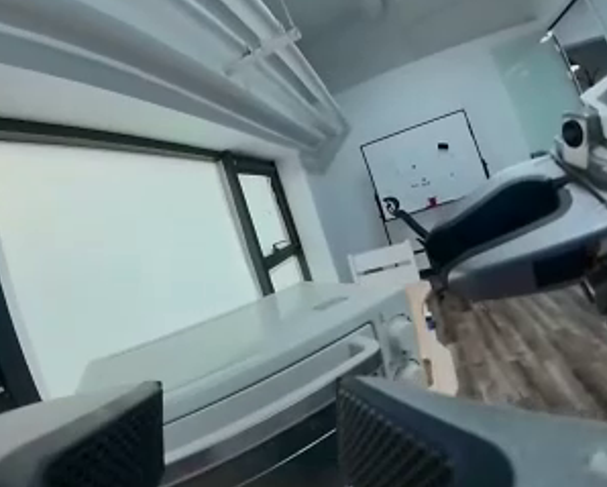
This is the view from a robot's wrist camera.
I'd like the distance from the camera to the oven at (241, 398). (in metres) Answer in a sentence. The oven at (241, 398) sits about 0.28 metres away.
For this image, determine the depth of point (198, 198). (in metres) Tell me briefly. 1.81 metres.
